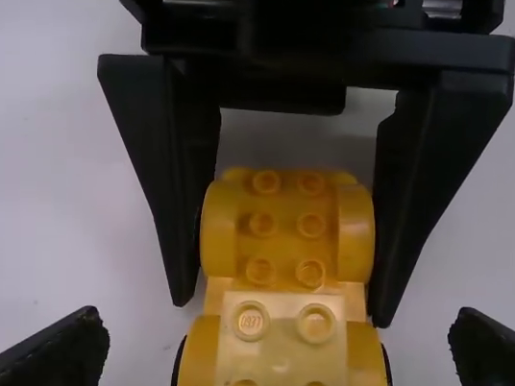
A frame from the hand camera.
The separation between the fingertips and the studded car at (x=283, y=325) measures 0.002 m.
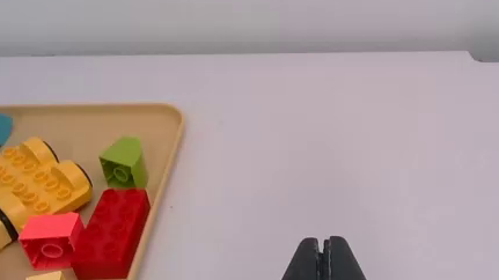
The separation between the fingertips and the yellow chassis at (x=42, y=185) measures 0.323 m.
